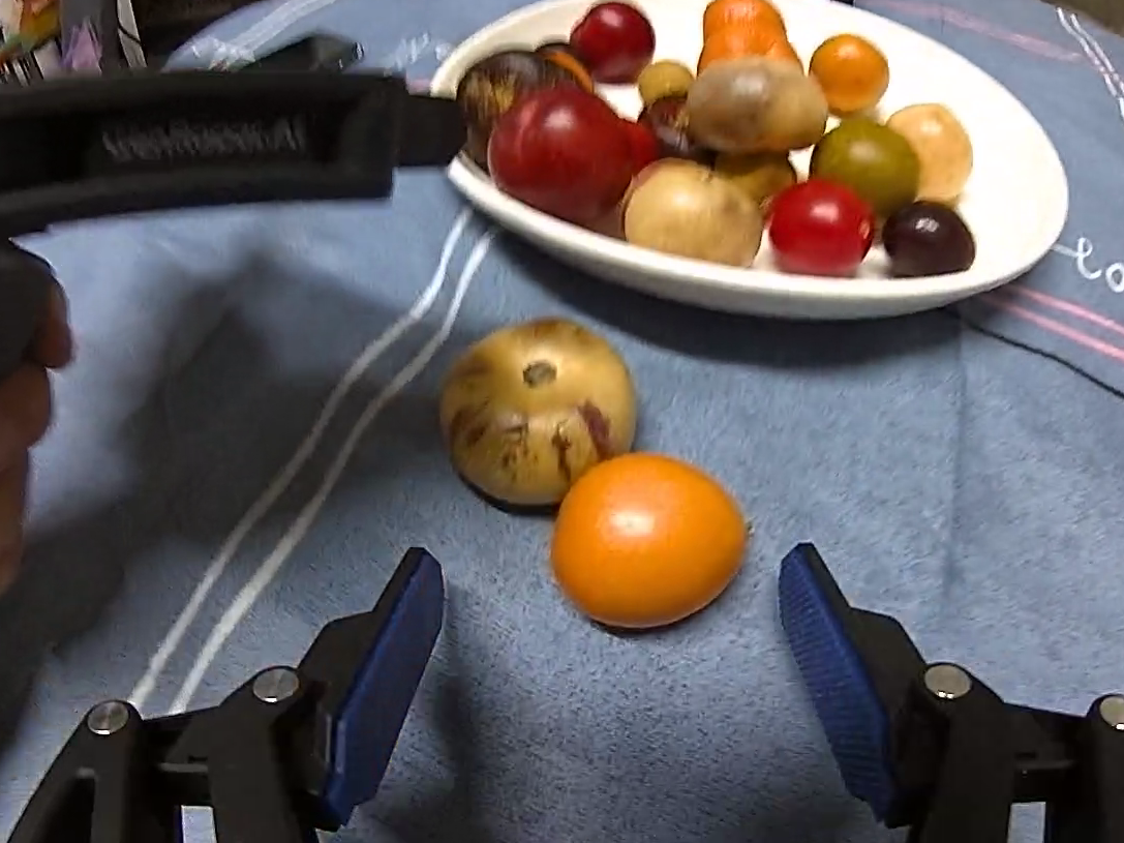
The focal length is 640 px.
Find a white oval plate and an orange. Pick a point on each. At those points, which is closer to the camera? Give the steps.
White oval plate: at (1011, 203), depth ≈ 20.0 cm
Orange: at (649, 539), depth ≈ 11.3 cm
Comparison: 11.3 < 20.0
Closer to the camera: orange
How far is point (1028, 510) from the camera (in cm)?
14.2
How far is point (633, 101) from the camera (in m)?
0.263
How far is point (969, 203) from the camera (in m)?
0.215
